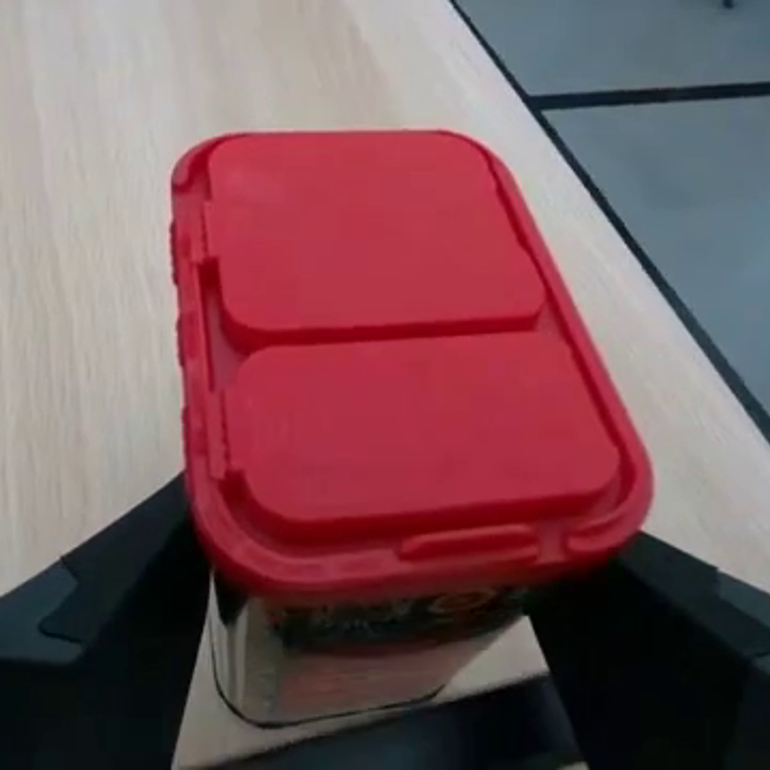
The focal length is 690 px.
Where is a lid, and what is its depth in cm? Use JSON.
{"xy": [416, 460], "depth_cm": 6.7}
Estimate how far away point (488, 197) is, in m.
0.09
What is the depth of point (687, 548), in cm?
15.2
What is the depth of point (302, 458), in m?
0.07
